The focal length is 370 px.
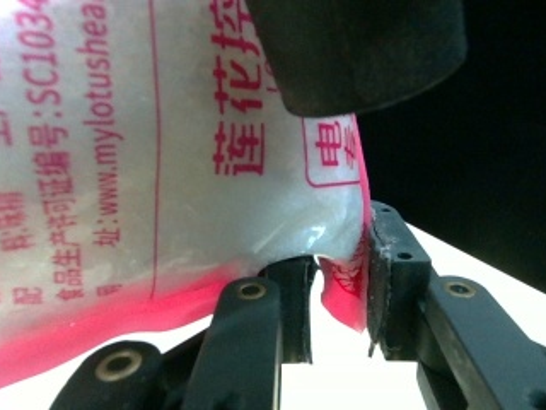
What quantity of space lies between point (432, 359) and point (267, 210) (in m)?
0.045

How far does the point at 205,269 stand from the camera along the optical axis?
3.07 inches

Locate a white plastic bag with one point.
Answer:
(111, 171)

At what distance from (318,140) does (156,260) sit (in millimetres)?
40

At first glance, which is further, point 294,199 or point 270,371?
point 294,199

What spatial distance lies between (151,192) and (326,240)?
3.9 cm

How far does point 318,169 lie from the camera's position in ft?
0.260

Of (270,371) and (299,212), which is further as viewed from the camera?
(299,212)

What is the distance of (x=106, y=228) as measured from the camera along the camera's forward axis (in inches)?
2.68

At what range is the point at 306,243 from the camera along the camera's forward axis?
0.271 feet

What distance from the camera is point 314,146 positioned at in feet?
0.252

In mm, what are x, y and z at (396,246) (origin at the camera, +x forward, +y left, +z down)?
(80, -27, 9)

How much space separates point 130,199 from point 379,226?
0.057 metres

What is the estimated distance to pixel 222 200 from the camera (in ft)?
0.243

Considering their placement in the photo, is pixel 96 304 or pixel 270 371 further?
pixel 96 304

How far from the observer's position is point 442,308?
0.064 meters

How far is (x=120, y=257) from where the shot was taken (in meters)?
0.071

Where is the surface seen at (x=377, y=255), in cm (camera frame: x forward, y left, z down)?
(8.1, -2.3, 1.1)
